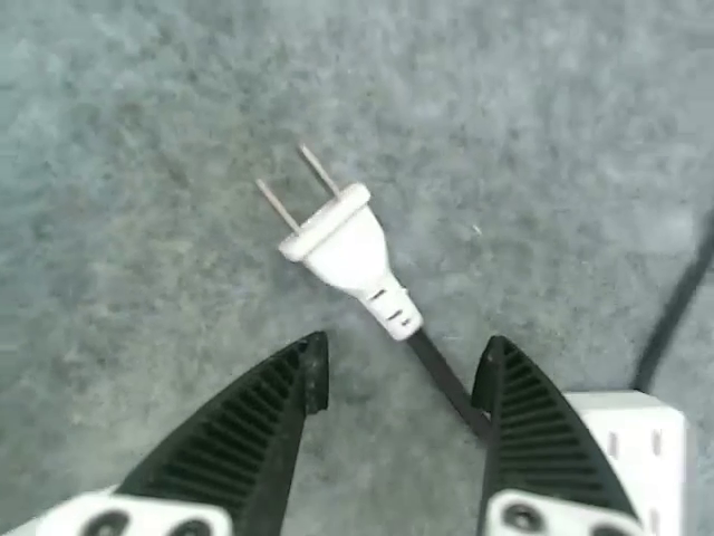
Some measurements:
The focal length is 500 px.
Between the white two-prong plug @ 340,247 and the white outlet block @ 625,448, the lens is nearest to the white two-prong plug.
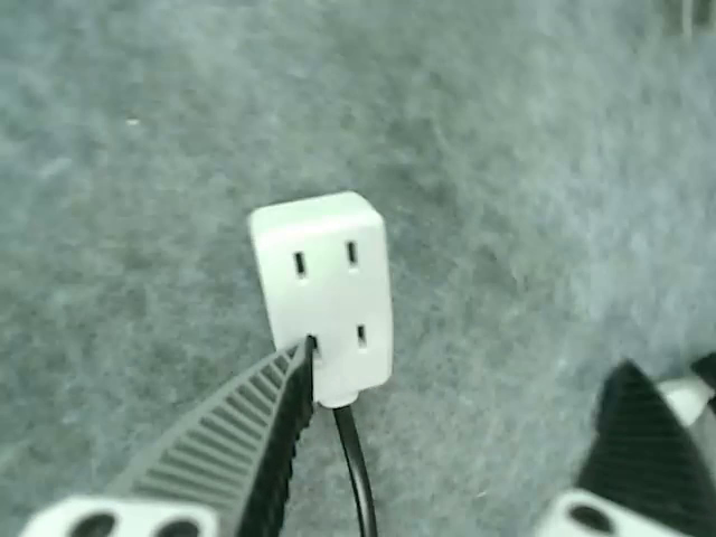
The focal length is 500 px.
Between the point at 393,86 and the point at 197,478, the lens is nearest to the point at 197,478.
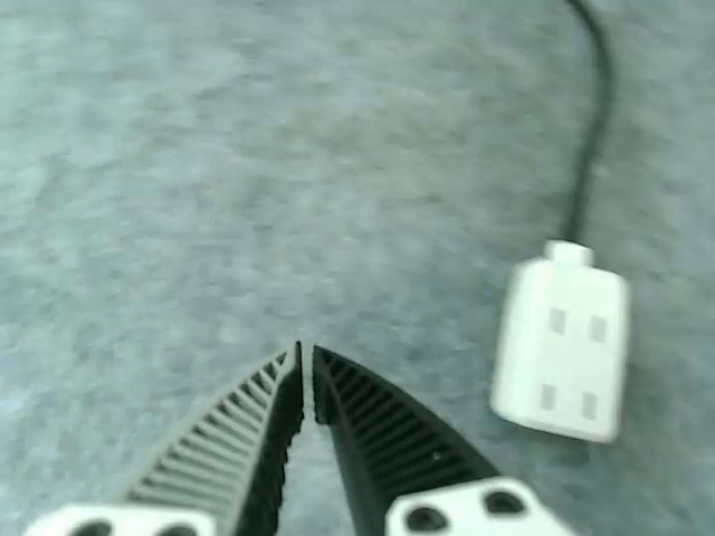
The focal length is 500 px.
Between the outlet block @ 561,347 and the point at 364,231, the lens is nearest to the outlet block @ 561,347.
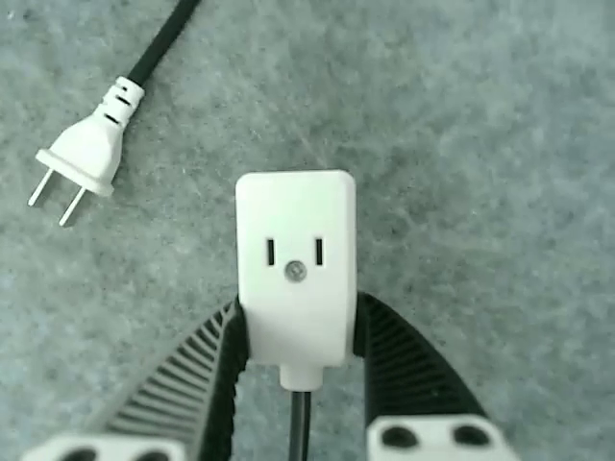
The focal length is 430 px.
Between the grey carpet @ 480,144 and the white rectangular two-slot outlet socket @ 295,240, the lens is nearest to the white rectangular two-slot outlet socket.
